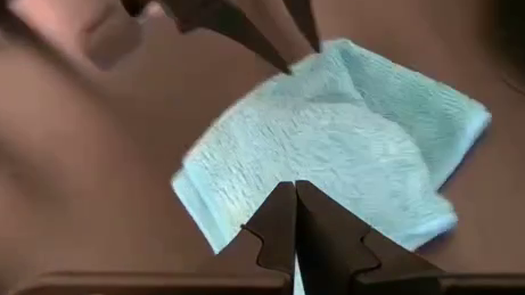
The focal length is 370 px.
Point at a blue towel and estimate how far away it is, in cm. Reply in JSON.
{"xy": [354, 125], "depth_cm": 23.5}
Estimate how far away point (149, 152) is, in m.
0.319
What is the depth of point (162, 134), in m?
0.321
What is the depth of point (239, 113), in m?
0.268
